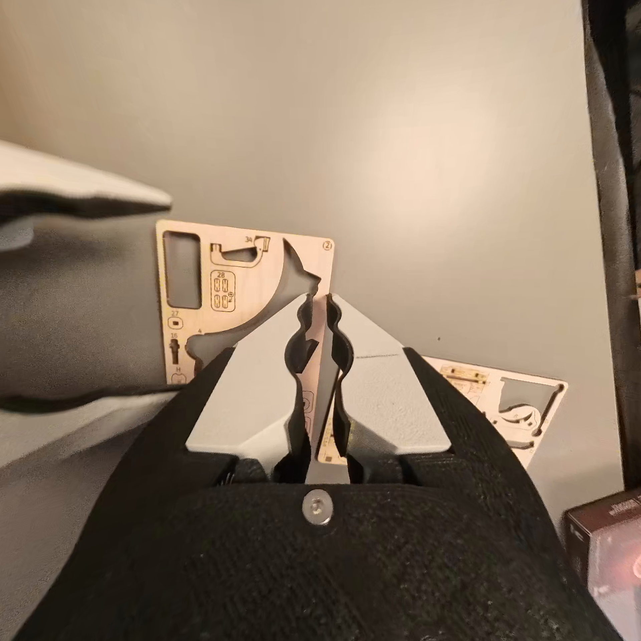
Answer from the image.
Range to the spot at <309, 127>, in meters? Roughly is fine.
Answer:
0.14
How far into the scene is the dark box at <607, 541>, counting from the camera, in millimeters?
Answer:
215
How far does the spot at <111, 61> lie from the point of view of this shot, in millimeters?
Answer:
120
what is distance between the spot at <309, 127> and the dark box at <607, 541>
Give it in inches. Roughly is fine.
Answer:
15
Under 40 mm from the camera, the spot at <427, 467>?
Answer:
no
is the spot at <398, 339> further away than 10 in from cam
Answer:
no
